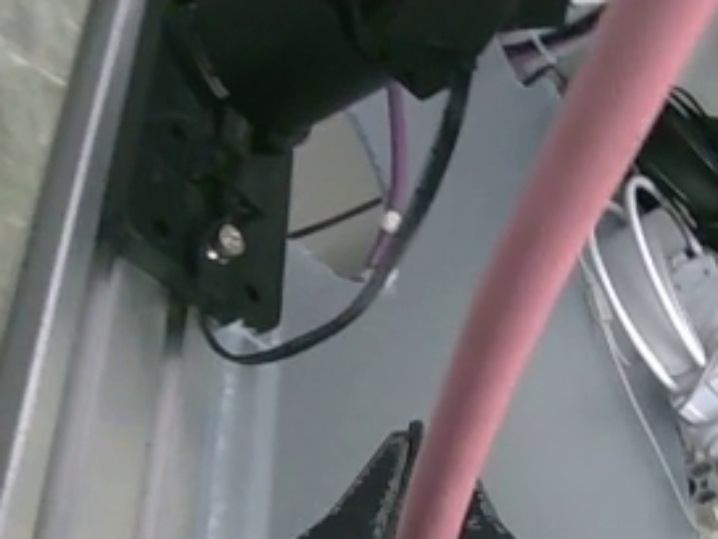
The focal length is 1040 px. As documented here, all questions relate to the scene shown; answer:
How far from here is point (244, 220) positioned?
0.348 meters

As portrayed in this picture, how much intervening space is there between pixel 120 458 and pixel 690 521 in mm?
483

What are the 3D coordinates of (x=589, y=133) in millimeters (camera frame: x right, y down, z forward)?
(14, -8, 62)

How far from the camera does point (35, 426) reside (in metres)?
0.264

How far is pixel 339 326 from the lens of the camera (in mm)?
338

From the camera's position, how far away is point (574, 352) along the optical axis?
59.2 centimetres

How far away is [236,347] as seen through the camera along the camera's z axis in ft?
1.119

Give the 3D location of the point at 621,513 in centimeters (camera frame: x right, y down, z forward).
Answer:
(14.7, 13.7, 56.0)

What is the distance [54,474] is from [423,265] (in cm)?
24.1

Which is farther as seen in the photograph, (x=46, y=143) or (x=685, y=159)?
(x=685, y=159)

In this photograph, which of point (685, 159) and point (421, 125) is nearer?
point (421, 125)

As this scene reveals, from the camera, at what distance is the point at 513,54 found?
0.692 metres

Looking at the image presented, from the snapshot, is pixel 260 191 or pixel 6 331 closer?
pixel 6 331

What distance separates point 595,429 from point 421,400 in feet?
0.623

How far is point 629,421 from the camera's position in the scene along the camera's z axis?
628 millimetres

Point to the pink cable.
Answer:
(500, 384)

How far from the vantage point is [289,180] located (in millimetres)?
387

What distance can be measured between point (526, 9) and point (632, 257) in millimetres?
375
